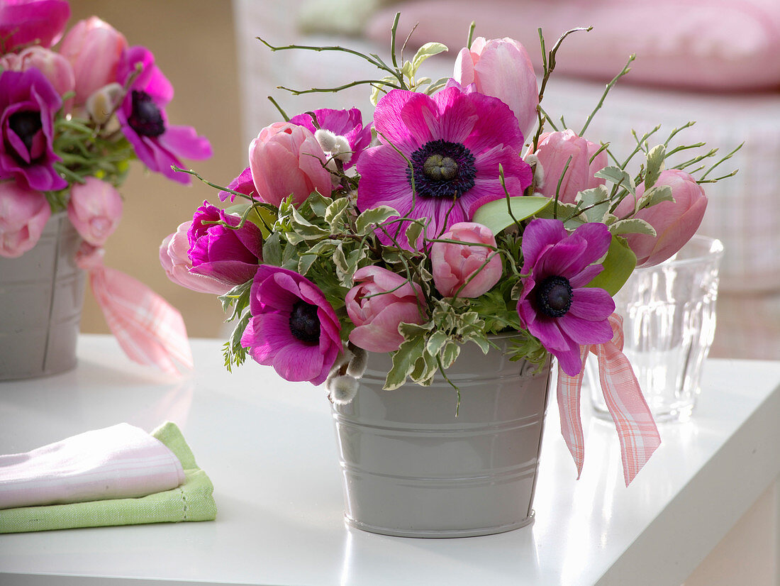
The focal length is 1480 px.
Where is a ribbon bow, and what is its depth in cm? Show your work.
Location: (616, 401)
Endpoints: (610, 315), (629, 484)
Size in the image = sqrt((629 - 610)^2 + (484 - 315)^2) = 170 px
Actual size ≈ 8.2 cm
Depth = focal length * actual size / size in the image = 1480 * 8.2 / 170 = 71.4 cm
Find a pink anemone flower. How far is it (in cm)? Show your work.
Location: (439, 158)
Endpoints: (357, 196), (517, 124)
Size in the image = sqrt((517 - 357)^2 + (196 - 124)^2) = 175 px
Actual size ≈ 7.8 cm
Depth = focal length * actual size / size in the image = 1480 * 7.8 / 175 = 66.0 cm
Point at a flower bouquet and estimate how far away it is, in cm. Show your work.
Location: (442, 272)
Endpoints: (176, 280), (695, 229)
Size in the image = sqrt((695 - 176)^2 + (280 - 229)^2) = 521 px
Actual size ≈ 23.3 cm
Depth = focal length * actual size / size in the image = 1480 * 23.3 / 521 = 66.2 cm
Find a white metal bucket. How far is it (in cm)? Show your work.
Location: (444, 448)
Endpoints: (344, 485), (545, 408)
Size in the image = sqrt((545 - 344)^2 + (485 - 408)^2) = 215 px
Actual size ≈ 10.1 cm
Depth = focal length * actual size / size in the image = 1480 * 10.1 / 215 = 69.5 cm
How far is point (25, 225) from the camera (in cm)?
98.9
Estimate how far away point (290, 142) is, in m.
0.665
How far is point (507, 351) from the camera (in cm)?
67.6
